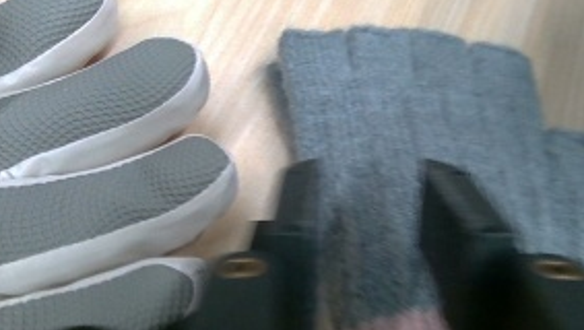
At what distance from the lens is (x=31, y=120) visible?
0.126 metres

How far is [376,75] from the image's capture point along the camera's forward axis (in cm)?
16.0

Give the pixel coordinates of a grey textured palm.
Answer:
(50,178)

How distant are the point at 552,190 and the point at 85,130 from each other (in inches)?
5.92

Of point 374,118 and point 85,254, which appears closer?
point 85,254

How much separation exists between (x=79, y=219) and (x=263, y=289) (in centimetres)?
6.8

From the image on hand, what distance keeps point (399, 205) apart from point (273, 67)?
0.247 ft

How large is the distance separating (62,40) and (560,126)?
0.179 m

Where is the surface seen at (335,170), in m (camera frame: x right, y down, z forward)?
(0.013, 0.002, 0.136)

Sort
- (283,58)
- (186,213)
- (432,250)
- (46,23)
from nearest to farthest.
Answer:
(432,250)
(186,213)
(46,23)
(283,58)

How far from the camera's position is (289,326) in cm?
7.6

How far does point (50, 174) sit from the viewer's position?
122 mm

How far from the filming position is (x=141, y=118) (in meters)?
0.130

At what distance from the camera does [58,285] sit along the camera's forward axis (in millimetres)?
109

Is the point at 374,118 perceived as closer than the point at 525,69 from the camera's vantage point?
Yes

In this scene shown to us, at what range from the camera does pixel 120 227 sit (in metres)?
0.113

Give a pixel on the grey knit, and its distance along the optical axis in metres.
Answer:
(473, 95), 0.159 metres

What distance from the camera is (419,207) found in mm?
106

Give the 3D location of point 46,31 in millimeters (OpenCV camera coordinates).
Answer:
(-72, -39, 138)
